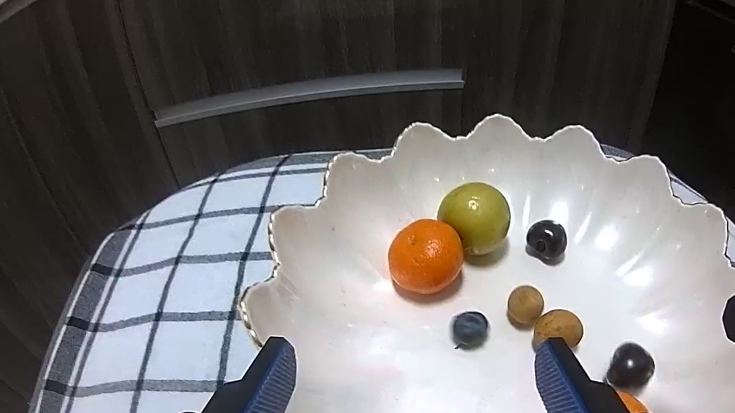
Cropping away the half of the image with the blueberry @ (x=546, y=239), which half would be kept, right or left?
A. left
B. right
A
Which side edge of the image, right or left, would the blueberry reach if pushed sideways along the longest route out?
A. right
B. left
B
